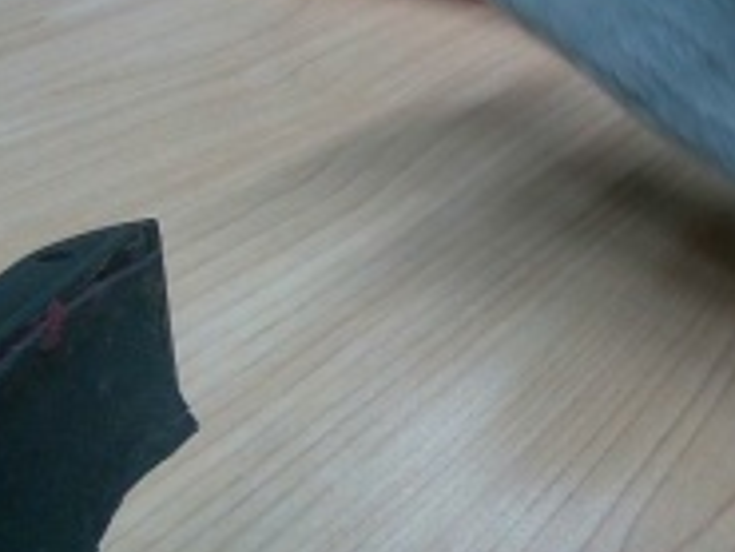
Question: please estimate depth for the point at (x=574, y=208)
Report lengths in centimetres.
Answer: It's about 21.3 cm away.

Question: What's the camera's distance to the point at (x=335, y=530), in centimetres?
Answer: Around 15.1 cm.

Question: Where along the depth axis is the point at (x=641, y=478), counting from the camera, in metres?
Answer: 0.151 m.

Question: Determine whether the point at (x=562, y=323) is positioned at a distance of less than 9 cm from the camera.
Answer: no

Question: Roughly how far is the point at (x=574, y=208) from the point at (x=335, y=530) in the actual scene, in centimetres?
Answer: Around 10.3 cm.

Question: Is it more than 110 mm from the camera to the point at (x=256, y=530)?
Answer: yes

